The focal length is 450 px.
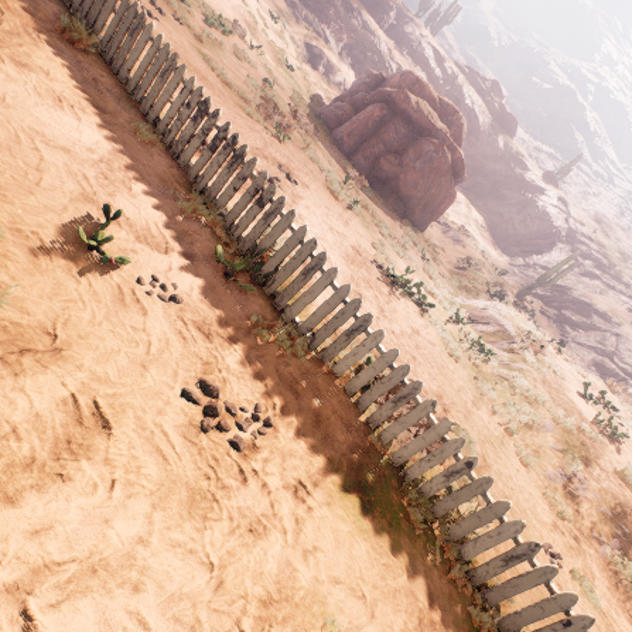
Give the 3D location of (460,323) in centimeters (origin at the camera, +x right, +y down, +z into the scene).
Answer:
(437, 27, 1375)

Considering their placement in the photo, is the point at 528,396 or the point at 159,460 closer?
the point at 159,460

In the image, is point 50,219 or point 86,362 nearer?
point 86,362

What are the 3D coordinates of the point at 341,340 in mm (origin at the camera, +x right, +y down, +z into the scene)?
(315, 321, 5641)

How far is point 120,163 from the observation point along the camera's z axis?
19.2 feet

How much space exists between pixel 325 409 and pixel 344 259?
4.89 m

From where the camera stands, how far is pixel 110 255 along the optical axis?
446 centimetres

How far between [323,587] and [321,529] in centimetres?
54

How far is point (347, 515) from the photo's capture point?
412 centimetres

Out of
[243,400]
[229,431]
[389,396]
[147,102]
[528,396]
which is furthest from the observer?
[528,396]

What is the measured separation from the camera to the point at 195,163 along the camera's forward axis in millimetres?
6926

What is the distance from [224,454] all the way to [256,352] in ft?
5.05

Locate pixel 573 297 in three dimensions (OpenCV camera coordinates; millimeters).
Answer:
(21296, -1372, 37652)

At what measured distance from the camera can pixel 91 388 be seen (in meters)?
3.27

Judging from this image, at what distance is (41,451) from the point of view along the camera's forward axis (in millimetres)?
2709

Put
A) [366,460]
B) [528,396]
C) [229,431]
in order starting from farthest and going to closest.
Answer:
[528,396] → [366,460] → [229,431]

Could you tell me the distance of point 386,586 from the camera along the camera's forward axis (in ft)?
12.1

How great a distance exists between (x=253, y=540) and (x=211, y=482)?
21.3 inches

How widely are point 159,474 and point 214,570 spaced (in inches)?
30.9

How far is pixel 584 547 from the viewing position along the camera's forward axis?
8.25 m

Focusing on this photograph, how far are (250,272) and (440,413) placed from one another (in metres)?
3.93

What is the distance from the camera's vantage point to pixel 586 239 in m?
48.2

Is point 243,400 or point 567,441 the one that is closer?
point 243,400
